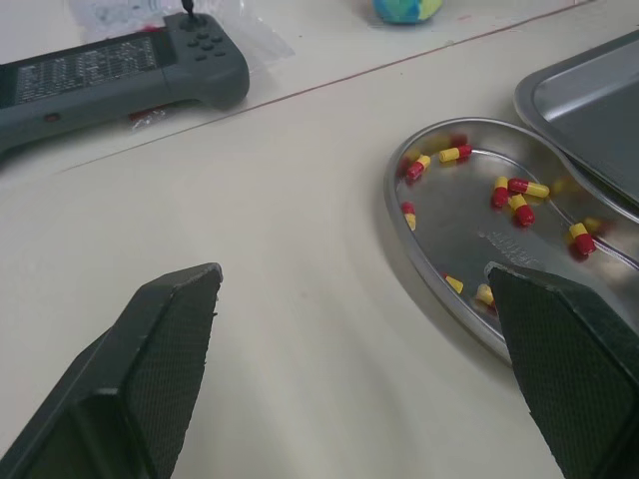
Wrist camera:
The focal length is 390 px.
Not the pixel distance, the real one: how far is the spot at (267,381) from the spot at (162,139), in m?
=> 0.195
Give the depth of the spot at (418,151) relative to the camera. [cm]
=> 24.5
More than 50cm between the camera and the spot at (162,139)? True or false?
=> False.
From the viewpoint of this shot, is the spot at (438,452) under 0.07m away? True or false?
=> False.
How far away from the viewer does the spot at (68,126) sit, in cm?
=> 26.5
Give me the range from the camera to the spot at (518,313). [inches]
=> 3.3
